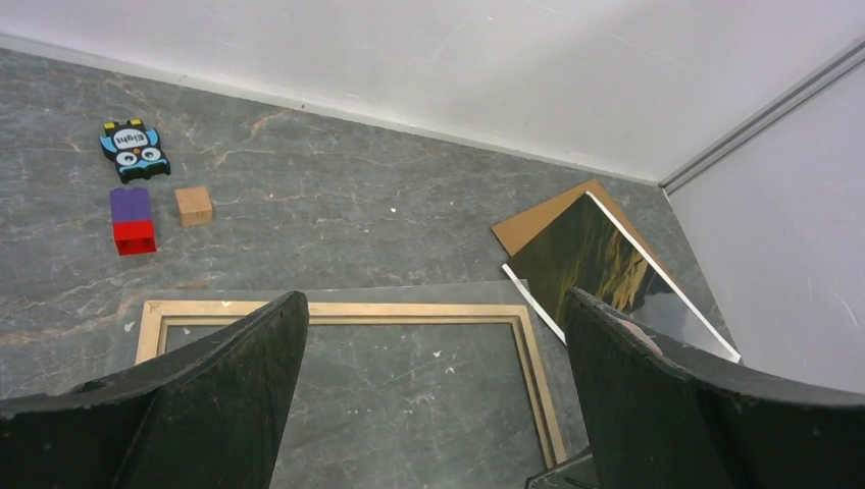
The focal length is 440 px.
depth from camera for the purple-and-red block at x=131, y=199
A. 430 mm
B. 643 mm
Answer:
A
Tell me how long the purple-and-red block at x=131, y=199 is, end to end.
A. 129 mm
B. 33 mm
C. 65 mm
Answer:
C
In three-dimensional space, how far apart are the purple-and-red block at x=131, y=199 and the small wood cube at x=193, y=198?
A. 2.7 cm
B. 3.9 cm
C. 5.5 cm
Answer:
C
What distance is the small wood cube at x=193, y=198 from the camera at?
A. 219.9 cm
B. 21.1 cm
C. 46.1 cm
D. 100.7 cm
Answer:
C
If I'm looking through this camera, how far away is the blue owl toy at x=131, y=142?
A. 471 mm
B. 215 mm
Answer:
A
